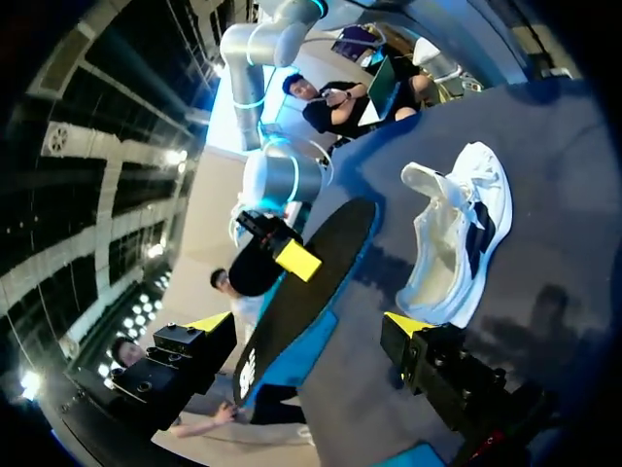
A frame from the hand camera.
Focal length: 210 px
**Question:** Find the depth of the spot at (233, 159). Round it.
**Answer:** 215 centimeters.

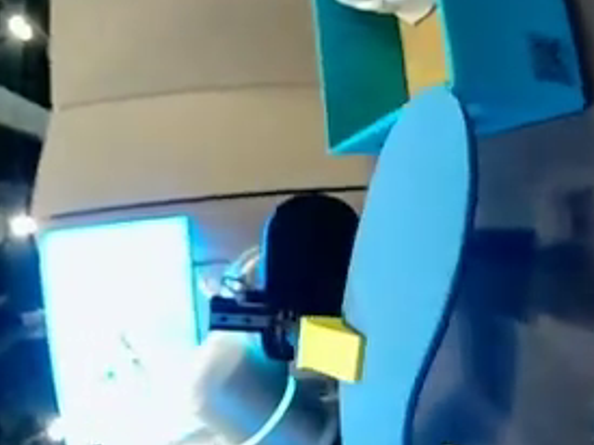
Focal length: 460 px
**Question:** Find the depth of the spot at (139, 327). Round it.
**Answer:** 174 centimeters.

